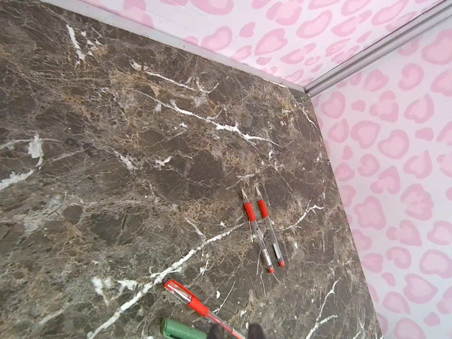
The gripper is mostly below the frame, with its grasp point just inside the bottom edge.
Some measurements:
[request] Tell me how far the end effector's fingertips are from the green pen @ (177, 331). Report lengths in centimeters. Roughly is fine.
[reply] 22 centimeters
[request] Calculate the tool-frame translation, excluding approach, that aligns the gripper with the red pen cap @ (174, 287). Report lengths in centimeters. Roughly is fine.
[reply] left by 7 centimeters, then down by 14 centimeters
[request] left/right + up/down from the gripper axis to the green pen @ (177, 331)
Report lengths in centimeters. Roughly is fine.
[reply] left by 6 centimeters, then down by 17 centimeters
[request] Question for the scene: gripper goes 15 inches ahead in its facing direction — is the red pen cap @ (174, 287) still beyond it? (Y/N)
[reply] N
